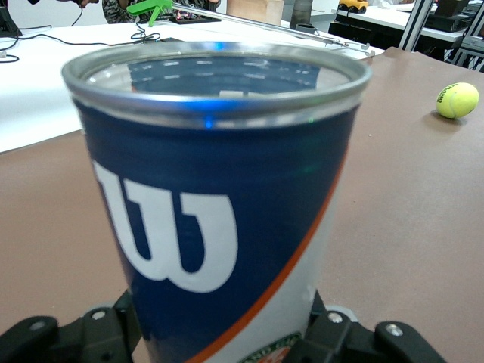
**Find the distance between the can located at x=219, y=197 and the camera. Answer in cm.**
It's 6.9 cm away.

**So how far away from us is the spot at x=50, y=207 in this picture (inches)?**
About 12.3 in from the camera.

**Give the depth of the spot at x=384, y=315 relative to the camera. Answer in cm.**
Looks like 24.5 cm.

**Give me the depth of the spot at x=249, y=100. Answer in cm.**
Depth: 5.9 cm.

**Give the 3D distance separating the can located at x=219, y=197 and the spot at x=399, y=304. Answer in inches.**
I get 10.0 in.

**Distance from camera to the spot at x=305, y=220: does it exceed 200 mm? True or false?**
false

